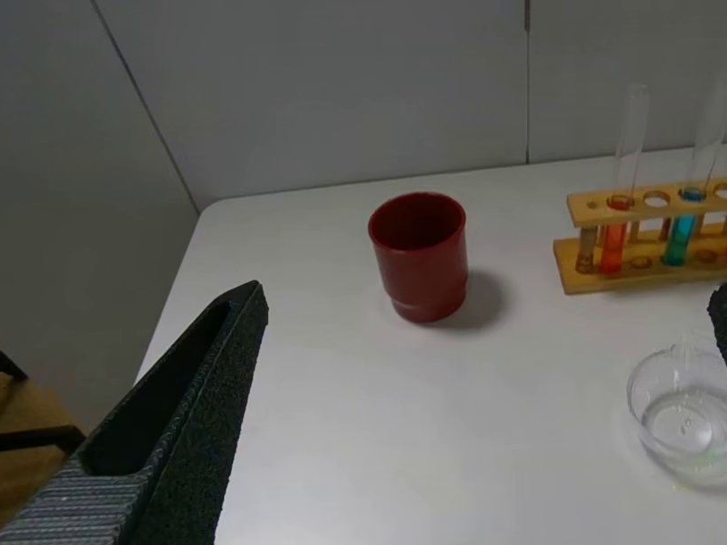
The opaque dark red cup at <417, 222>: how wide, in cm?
Roughly 7.2 centimetres.
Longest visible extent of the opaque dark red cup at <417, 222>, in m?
Roughly 0.111 metres.
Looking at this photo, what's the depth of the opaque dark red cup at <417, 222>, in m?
Roughly 0.518 metres.
